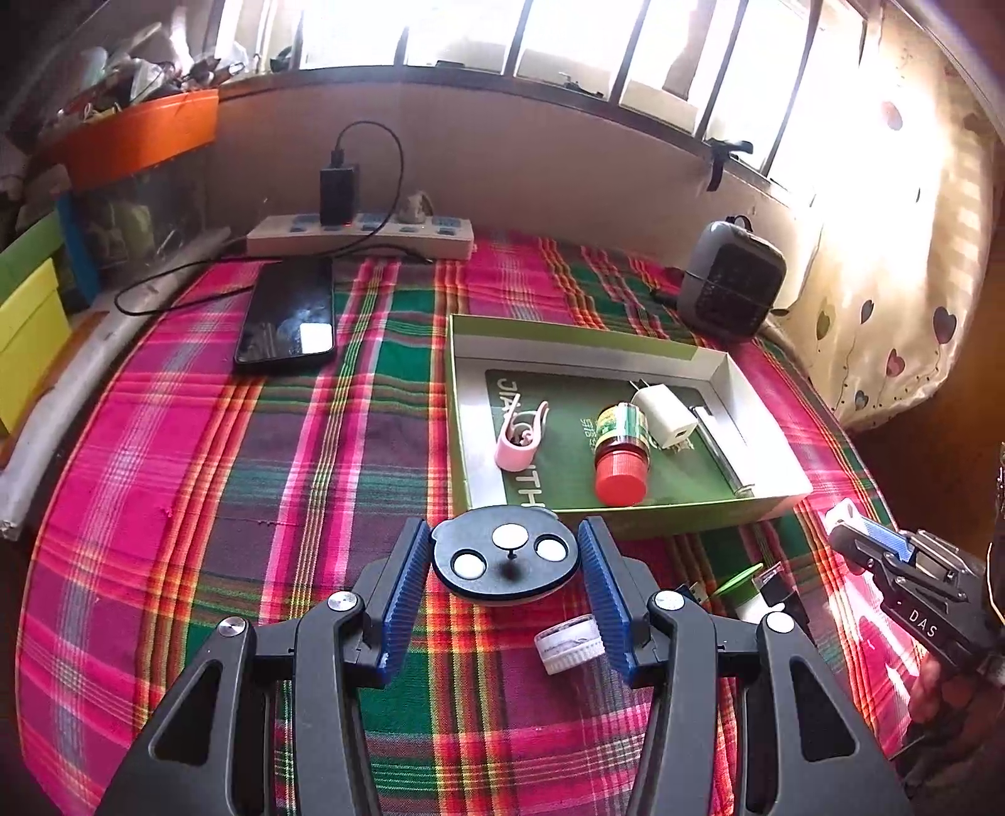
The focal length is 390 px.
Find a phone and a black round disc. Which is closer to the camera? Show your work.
Phone: at (287, 329), depth ≈ 24.3 cm
Black round disc: at (504, 553), depth ≈ 11.0 cm
Depths: 11.0 < 24.3
Closer: black round disc
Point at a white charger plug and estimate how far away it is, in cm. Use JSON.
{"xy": [671, 423], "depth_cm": 23.8}
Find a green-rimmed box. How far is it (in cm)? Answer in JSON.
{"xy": [581, 370], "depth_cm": 28.9}
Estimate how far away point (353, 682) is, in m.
0.062
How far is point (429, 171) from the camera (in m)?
0.410
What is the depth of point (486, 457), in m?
0.213
